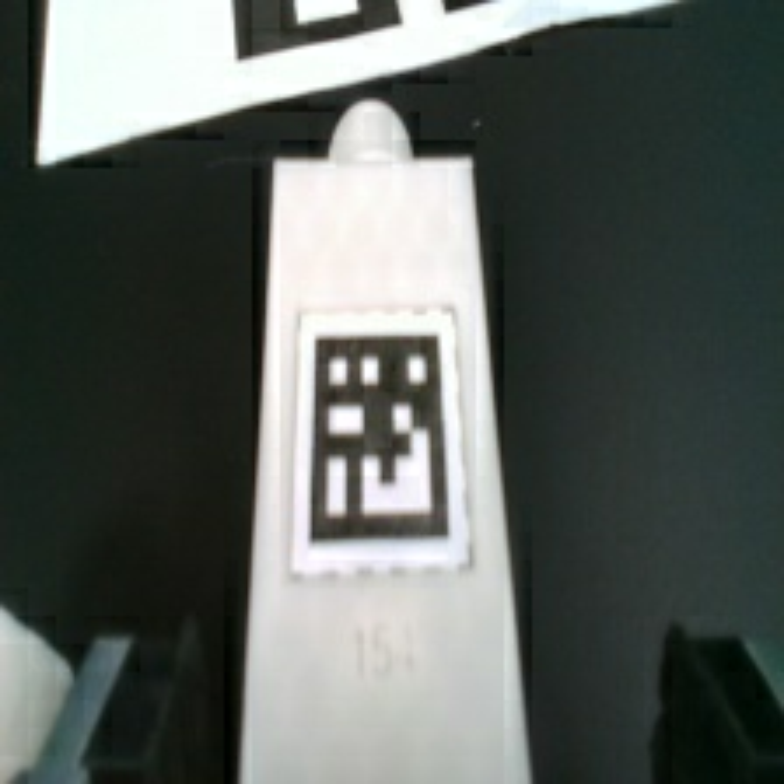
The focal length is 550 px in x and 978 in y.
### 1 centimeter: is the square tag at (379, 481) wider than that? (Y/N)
Y

